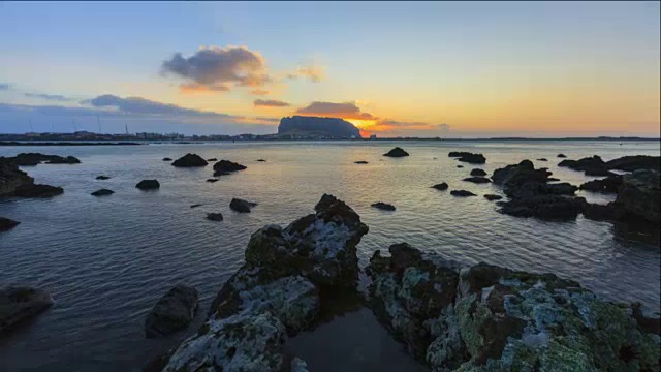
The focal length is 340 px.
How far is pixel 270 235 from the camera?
2083 centimetres

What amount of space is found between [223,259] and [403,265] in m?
14.6

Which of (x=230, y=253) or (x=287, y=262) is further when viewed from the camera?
(x=230, y=253)

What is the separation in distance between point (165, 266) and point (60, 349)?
987cm

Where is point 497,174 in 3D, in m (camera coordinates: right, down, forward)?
(37.79, -2.69, 78.12)

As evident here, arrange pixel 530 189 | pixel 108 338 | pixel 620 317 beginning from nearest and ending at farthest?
1. pixel 620 317
2. pixel 108 338
3. pixel 530 189

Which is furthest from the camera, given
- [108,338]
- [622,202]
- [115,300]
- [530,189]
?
[530,189]

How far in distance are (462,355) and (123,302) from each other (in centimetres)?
1847

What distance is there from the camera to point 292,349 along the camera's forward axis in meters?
16.0

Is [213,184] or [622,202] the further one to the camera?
[213,184]

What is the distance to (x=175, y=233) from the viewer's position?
34031mm

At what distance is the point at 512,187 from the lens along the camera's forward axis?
62750mm

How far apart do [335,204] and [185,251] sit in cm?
1341

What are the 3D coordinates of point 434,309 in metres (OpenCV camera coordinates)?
(4.85, 5.77, 16.11)

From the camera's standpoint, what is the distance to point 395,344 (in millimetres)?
16344

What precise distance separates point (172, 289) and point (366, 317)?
10906 millimetres

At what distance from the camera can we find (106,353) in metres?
15.6

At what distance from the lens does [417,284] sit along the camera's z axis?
17.4m

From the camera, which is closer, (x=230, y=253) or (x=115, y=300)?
(x=115, y=300)

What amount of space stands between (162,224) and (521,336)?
36.1 m

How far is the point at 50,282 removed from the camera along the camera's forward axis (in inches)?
880

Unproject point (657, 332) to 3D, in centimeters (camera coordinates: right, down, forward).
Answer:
(1118, 500, 1179)

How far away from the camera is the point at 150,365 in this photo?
1474 centimetres
